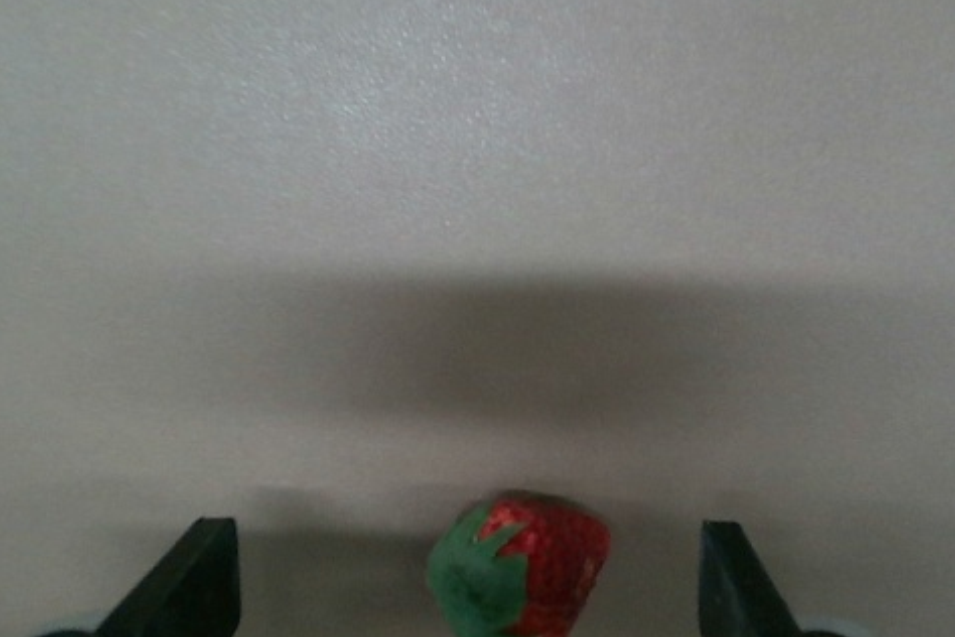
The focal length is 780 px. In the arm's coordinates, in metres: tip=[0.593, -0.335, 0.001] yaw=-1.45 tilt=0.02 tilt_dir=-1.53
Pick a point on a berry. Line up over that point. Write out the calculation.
Berry: at (518, 577)
Going straight down, the gripper lands at: (471, 538)
Offset right in the image ~ 0.009 m
Offset up in the image ~ 0.002 m
Image right, in the arm's axes = (cos(yaw), sin(yaw)) = (cos(-1.45), sin(-1.45)) = (0.121, -0.993)
Image up, in the arm's axes = (-sin(yaw), cos(yaw)) = (0.993, 0.121)
Move = offset right * image right + offset up * image up = 0.009 * (0.121, -0.993) + 0.002 * (0.993, 0.121) = (0.003, -0.009) m
Goal = tip + move = (0.593, -0.335) + (0.003, -0.009) = (0.596, -0.344) m
Length of the move = sqrt(0.003**2 + (-0.009)**2) = 0.009 m
Lined up to begin with (within 0.02 m)? 0.009 < 0.02, so yes
